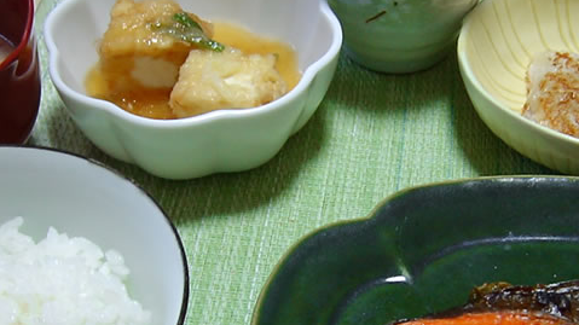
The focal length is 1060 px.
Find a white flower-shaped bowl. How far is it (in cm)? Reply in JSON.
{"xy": [209, 0], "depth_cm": 43.6}
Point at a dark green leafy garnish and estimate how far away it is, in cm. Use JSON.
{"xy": [189, 32], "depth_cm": 39.7}
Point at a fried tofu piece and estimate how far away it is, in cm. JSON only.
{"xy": [225, 82], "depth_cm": 37.6}
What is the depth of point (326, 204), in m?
0.39
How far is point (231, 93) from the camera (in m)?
0.37
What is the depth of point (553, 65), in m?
0.41
